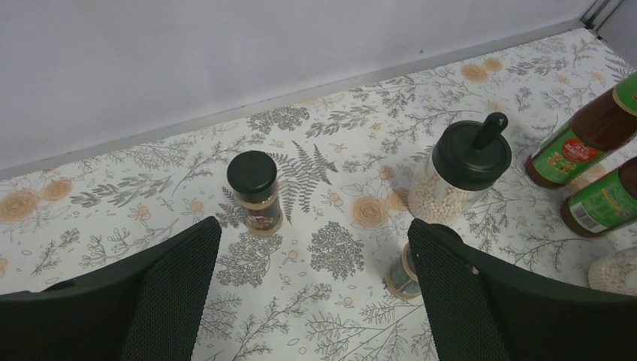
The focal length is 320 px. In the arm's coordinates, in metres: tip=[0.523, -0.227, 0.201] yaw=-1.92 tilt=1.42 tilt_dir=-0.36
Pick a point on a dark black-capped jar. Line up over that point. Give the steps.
Dark black-capped jar: at (254, 192)
Spot straight below the gripper: (306, 306)
Offset right in the image ~ -0.045 m
Offset up in the image ~ 0.066 m
Image right, in the arm's axes = (cos(yaw), sin(yaw)) = (cos(-1.92), sin(-1.92)) = (-0.342, -0.940)
Image up, in the arm's axes = (-sin(yaw), cos(yaw)) = (0.940, -0.342)
Move = offset right * image right + offset up * image up = -0.045 * (-0.342, -0.940) + 0.066 * (0.940, -0.342) = (0.077, 0.020) m
New position = tip + move = (0.523, -0.227) + (0.077, 0.020) = (0.600, -0.207) m
Length of the move = sqrt(0.077**2 + 0.020**2) = 0.080 m
Lined up already (within 0.02 m)? 0.080 >= 0.02, so no
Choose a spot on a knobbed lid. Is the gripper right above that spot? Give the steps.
Knobbed lid: at (465, 170)
Spot straight below the gripper: (306, 306)
Offset right in the image ~ 0.129 m
Offset up in the image ~ 0.088 m
Image right, in the arm's axes = (cos(yaw), sin(yaw)) = (cos(-1.92), sin(-1.92)) = (-0.342, -0.940)
Image up, in the arm's axes = (-sin(yaw), cos(yaw)) = (0.940, -0.342)
Move = offset right * image right + offset up * image up = 0.129 * (-0.342, -0.940) + 0.088 * (0.940, -0.342) = (0.039, -0.151) m
New position = tip + move = (0.523, -0.227) + (0.039, -0.151) = (0.562, -0.378) m
Length of the move = sqrt(0.039**2 + (-0.151)**2) = 0.156 m
Lined up (within 0.02 m)? 0.156 >= 0.02, so no
